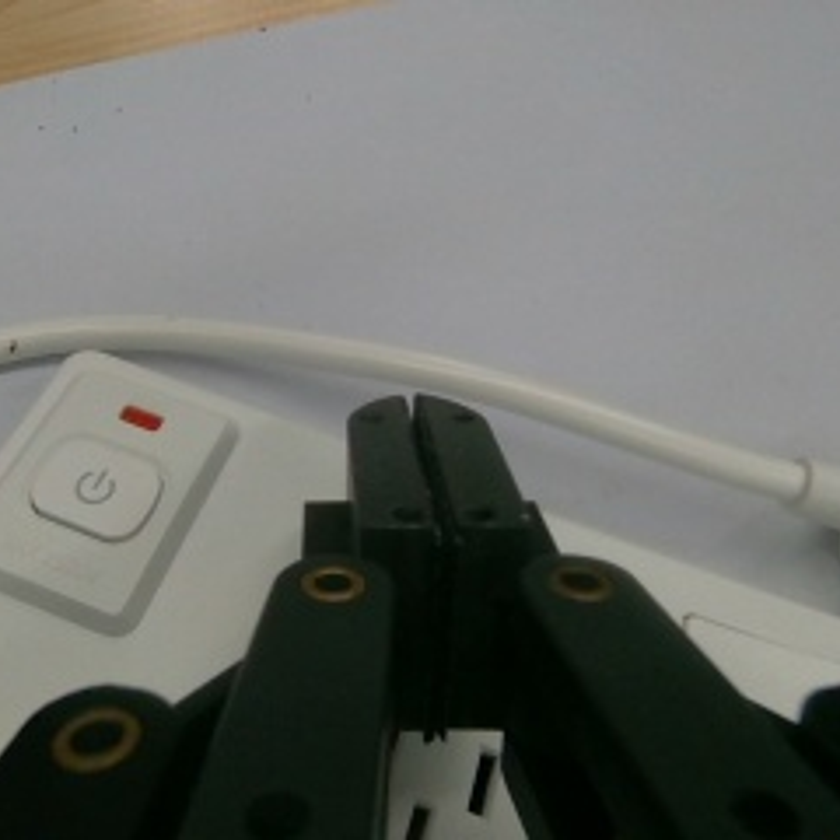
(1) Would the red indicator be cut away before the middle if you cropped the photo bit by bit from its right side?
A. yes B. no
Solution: B
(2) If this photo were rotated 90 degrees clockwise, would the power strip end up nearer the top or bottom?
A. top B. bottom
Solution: A
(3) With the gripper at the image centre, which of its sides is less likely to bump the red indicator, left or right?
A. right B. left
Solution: A
